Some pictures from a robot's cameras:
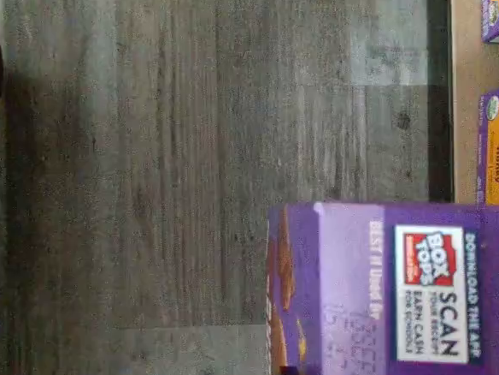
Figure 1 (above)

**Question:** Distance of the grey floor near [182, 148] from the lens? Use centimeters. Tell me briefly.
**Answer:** Roughly 53.4cm.

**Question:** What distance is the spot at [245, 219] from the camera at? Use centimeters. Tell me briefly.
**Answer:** 53.6cm from the camera.

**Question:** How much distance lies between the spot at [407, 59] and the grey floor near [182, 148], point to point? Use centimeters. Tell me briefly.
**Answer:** roughly 25.8cm

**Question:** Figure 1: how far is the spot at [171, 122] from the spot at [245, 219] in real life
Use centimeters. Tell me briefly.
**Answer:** The distance is about 12.5cm.

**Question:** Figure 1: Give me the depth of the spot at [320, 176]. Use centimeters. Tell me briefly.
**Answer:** That's 54.3cm.

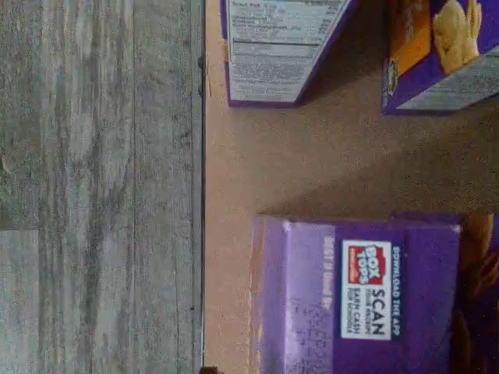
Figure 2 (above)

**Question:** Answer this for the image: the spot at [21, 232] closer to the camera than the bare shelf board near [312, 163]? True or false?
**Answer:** False.

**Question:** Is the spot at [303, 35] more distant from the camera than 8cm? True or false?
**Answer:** True.

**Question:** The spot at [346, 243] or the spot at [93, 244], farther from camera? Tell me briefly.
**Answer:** The spot at [93, 244].

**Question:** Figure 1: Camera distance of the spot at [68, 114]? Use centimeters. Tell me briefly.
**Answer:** It's 52.7cm away.

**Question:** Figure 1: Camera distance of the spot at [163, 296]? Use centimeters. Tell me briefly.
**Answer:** Around 52.8cm.

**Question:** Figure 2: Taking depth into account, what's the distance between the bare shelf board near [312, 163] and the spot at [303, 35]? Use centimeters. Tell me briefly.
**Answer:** My estimate is 14.5cm.

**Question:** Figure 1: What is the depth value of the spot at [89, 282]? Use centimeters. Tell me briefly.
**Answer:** Somewhere near 52.4cm.

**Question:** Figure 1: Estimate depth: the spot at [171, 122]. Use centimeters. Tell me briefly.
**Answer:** Estimated at 53.4cm.

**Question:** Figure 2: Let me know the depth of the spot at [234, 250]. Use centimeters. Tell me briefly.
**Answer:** It's 32.3cm away.

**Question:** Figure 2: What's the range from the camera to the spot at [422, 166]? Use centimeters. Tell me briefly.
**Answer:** 32.8cm.

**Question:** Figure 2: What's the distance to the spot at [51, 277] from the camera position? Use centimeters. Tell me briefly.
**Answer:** Roughly 38.4cm.

